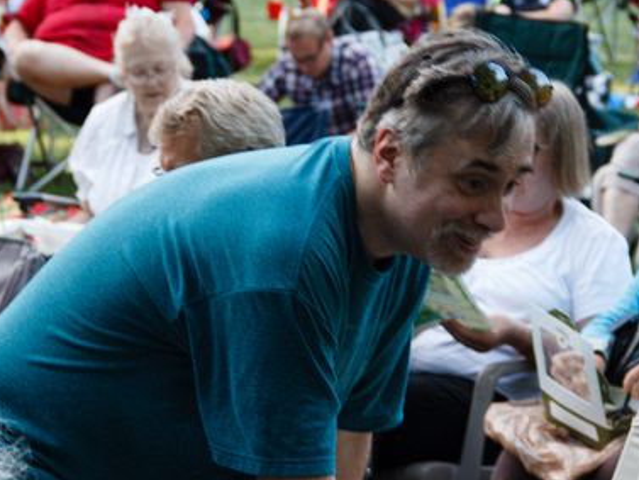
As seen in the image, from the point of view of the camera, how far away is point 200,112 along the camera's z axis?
381cm

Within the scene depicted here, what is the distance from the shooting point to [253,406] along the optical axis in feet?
7.36

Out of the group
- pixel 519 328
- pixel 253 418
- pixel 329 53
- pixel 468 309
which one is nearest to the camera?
pixel 253 418

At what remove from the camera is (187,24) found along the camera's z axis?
8799 mm

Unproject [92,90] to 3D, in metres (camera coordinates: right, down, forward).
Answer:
(-1.13, -0.74, 8.57)

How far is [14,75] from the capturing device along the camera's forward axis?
8728mm

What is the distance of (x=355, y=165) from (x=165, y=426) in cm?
45

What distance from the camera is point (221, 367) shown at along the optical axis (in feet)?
7.50

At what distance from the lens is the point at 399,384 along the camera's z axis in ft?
8.87

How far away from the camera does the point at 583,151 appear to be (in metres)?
4.51

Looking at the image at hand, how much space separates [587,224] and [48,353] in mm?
2337

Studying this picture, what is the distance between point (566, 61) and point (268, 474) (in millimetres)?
6764

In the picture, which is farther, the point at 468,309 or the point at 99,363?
the point at 468,309

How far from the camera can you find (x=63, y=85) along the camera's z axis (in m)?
8.54

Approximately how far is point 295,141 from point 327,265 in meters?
4.72

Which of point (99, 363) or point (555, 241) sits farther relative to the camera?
point (555, 241)

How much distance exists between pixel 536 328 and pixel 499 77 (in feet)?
5.45

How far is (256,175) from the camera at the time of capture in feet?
7.70

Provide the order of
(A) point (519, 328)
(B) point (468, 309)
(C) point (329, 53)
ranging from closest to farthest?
(B) point (468, 309) < (A) point (519, 328) < (C) point (329, 53)

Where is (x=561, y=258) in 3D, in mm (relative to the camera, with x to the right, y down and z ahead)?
(625, 48, 4463)

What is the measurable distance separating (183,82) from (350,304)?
3.69 metres

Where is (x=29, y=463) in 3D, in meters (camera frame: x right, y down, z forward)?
(-0.41, 0.32, 2.47)
